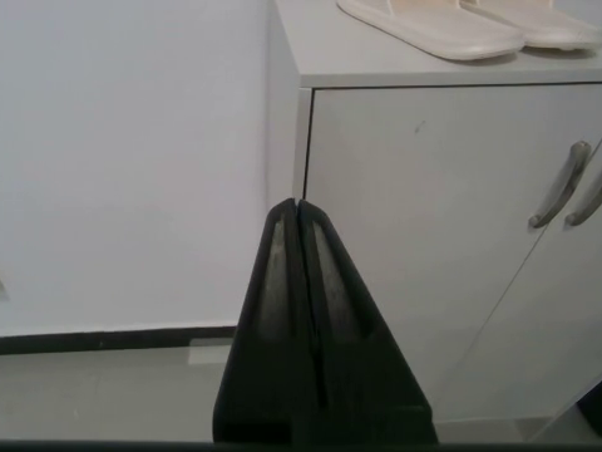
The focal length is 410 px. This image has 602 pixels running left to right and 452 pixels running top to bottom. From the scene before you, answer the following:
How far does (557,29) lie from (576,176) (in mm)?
104

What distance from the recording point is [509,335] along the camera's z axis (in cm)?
47.5

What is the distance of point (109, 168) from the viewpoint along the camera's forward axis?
1.717 ft

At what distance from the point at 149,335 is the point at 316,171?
1.963 feet

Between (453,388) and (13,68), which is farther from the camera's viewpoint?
(453,388)

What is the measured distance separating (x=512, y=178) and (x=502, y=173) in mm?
11

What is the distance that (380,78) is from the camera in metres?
0.251

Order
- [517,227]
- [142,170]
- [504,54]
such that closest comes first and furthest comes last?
[504,54], [517,227], [142,170]

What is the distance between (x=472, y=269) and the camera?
0.387 m

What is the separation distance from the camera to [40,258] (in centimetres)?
59.7

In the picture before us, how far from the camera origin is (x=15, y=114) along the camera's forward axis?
1.508 ft

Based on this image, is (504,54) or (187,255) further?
(187,255)

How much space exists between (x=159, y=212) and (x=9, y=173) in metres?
0.200

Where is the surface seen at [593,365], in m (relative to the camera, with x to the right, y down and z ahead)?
(0.372, 0.179, 0.556)

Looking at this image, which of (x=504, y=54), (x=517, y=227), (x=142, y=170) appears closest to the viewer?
(x=504, y=54)

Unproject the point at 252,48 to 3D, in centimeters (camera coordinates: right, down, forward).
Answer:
(-5.6, -19.8, 45.6)

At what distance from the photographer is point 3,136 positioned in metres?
0.473

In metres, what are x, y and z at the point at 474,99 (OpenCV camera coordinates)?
(0.110, -0.081, 0.275)

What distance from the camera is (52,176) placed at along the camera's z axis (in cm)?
51.6

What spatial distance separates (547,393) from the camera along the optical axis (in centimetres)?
59.7

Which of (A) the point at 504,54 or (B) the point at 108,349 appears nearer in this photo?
(A) the point at 504,54

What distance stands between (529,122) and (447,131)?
0.059 m

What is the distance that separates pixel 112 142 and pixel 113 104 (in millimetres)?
51
